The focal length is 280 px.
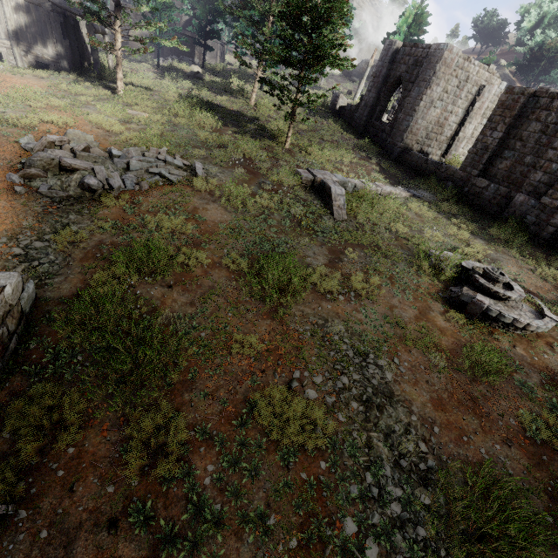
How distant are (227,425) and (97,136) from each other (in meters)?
13.0

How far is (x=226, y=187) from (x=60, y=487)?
9.02 meters

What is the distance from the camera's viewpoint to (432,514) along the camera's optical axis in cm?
459

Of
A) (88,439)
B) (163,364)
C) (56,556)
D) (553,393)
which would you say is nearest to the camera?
(56,556)

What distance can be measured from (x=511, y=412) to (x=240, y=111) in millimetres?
22376

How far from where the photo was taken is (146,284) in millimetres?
6938

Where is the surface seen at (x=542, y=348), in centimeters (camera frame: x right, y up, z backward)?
(750, -197, -793)

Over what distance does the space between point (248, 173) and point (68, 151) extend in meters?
6.55

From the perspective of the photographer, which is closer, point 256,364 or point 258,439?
point 258,439

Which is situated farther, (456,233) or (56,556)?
(456,233)

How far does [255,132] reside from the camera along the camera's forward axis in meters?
17.4

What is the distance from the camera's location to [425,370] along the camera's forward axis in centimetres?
676

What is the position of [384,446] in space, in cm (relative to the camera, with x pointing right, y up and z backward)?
(199, -316, -525)

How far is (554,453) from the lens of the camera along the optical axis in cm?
559

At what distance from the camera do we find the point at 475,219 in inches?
577

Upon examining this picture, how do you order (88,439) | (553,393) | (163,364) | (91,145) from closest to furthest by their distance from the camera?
(88,439) → (163,364) → (553,393) → (91,145)

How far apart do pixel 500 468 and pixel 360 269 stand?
19.5 feet

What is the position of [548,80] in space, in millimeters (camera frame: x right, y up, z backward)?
(47906, 35214, -49531)

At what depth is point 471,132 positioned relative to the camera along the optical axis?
22.2 m

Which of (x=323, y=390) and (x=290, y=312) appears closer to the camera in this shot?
(x=323, y=390)

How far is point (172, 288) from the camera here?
712 centimetres

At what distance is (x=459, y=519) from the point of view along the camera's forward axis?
421 centimetres

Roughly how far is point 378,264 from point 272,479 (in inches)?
295
